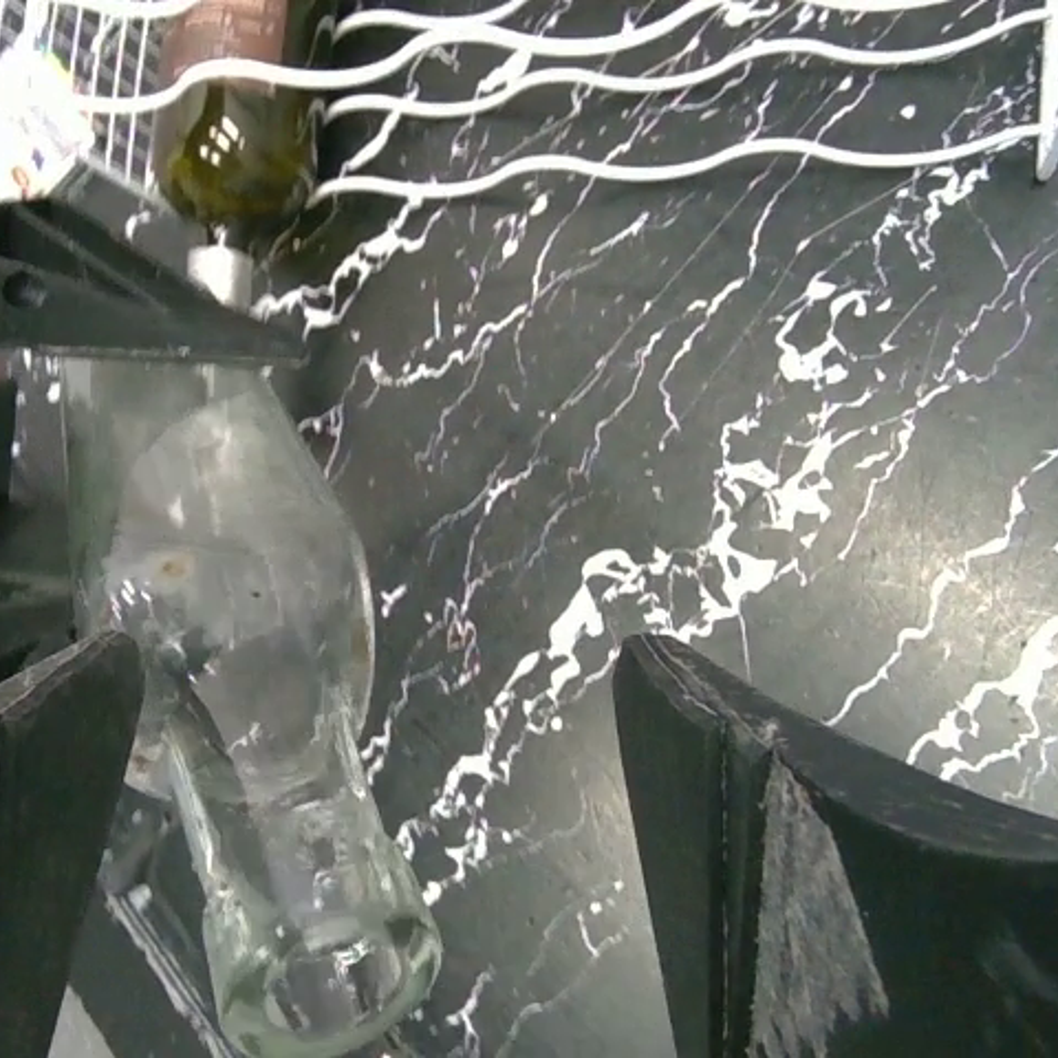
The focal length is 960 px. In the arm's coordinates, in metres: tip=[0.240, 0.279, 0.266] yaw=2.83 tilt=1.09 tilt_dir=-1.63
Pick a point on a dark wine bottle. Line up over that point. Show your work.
Dark wine bottle: at (236, 133)
Spot straight below the gripper: (677, 676)
Error right in the picture ≈ -0.160 m
Error up in the picture ≈ 0.231 m
Picture right, in the arm's axes = (cos(yaw), sin(yaw)) = (cos(2.83), sin(2.83)) = (-0.952, 0.307)
Picture up, in the arm's axes = (-sin(yaw), cos(yaw)) = (-0.307, -0.952)
Move = error right × picture right + error up × picture up = -0.160 × (-0.952, 0.307) + 0.231 × (-0.307, -0.952) = (0.081, -0.269) m
Target = tip + move = (0.240, 0.279) + (0.081, -0.269) = (0.321, 0.010) m
Length of the move = √(0.081² + (-0.269)²) = 0.281 m
Lined up before the move (within 0.02 m)? 0.281 ≥ 0.02, so no
